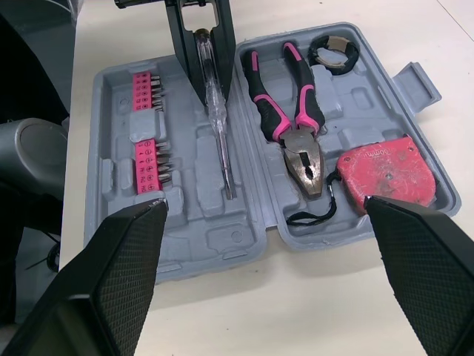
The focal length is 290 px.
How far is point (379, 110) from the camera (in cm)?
24.0
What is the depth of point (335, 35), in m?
0.271
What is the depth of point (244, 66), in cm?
25.9
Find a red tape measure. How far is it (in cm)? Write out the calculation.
Position in the image: (384, 167)
Endpoints: (346, 187), (428, 167)
Size in the image = √((428 - 346)² + (187 - 167)²) = 84 px
Actual size ≈ 6.0 cm
Distance from the camera = focal length × actual size / size in the image = 290 × 6.0 / 84 = 20.7 cm
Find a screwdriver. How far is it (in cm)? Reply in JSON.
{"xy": [215, 110], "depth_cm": 22.5}
